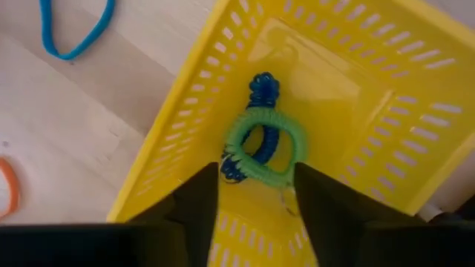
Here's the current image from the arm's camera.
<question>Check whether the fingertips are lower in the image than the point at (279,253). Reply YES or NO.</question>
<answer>NO</answer>
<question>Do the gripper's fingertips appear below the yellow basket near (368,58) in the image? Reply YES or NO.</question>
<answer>YES</answer>
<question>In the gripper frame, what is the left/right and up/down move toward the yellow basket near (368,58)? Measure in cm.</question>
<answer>6.1 centimeters to the right; 4.7 centimeters up</answer>
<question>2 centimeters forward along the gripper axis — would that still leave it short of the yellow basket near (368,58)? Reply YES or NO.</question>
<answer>YES</answer>
